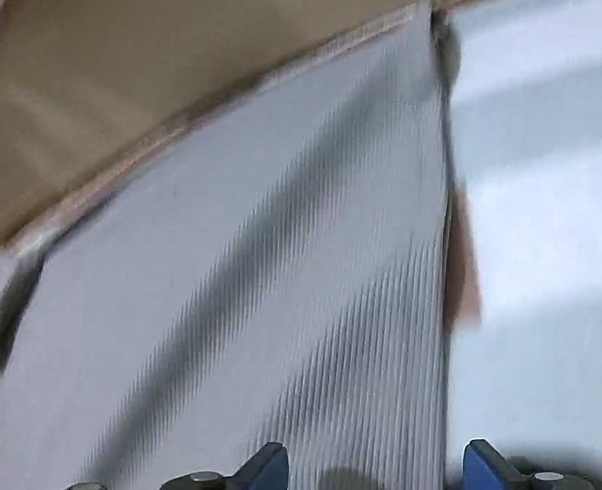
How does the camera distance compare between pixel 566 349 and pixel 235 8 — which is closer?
pixel 566 349

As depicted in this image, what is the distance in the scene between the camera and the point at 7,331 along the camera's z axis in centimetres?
43.4

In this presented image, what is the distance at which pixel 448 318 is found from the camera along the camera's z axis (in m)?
0.193

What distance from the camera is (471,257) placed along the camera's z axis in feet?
0.659

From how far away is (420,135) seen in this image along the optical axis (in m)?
0.255

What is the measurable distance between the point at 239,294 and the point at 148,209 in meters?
0.148

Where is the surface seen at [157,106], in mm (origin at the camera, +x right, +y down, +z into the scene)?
(-130, -126, 458)

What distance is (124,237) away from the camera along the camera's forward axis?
0.376 m

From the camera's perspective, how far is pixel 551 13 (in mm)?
259

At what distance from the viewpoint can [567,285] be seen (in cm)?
17.0

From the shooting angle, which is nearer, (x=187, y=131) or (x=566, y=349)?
(x=566, y=349)

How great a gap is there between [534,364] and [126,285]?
10.19 inches

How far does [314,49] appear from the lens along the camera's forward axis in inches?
15.35

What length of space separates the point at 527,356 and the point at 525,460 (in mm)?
36

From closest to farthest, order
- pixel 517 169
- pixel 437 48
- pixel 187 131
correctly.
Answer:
pixel 517 169, pixel 437 48, pixel 187 131

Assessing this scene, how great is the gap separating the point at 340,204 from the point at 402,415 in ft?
0.382

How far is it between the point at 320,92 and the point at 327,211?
0.346 ft

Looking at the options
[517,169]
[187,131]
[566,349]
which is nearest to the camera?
[566,349]

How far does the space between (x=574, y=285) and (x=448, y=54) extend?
171mm

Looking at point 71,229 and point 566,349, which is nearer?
point 566,349

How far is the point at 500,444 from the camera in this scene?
154mm

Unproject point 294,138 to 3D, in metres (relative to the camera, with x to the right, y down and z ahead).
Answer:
(-0.004, -0.063, 0.313)

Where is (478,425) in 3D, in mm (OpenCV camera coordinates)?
(58, 59, 162)
